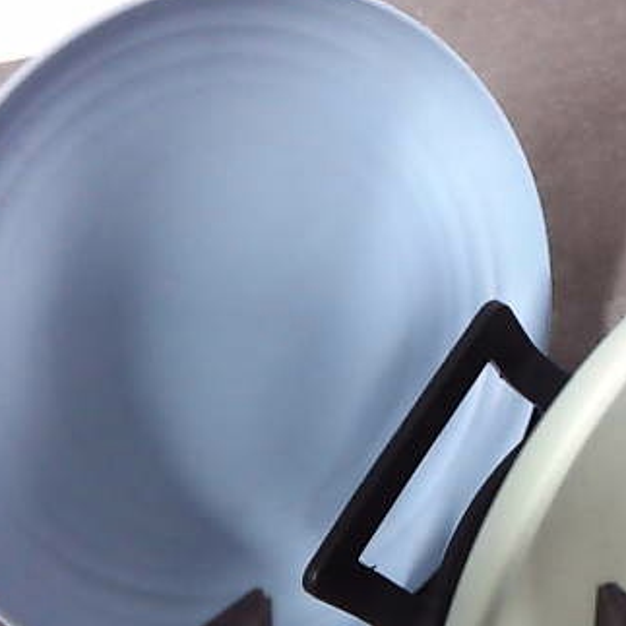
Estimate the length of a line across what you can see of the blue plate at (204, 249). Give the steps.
Actual span ≈ 18.9 cm
Opposite edges: (5, 623), (398, 13)
Apparent span = √((398 − 5)² + (623 − 13)²) = 726 px
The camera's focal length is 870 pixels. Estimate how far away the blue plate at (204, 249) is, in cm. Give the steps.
Depth = focal length × actual span / apparent span = 870 × 18.9 / 726 = 22.6 cm
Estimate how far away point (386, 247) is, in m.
0.278
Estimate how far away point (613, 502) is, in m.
0.158
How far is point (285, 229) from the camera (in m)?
0.259
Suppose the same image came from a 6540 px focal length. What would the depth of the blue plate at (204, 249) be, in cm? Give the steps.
Depth = focal length × actual span / apparent span = 6540 × 18.9 / 726 = 170.3 cm
